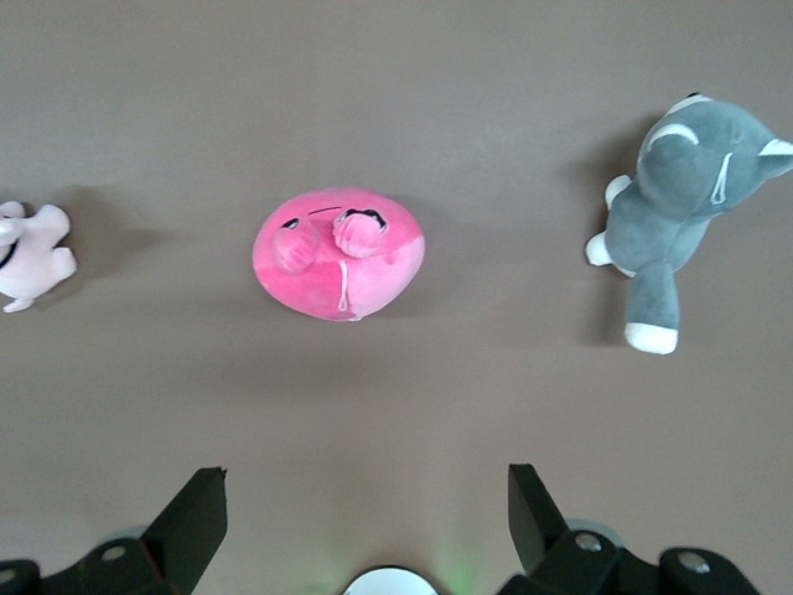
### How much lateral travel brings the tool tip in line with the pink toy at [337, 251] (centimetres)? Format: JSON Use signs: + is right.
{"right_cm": -4.7}

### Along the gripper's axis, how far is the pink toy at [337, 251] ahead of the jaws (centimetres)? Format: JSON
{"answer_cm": 31.6}

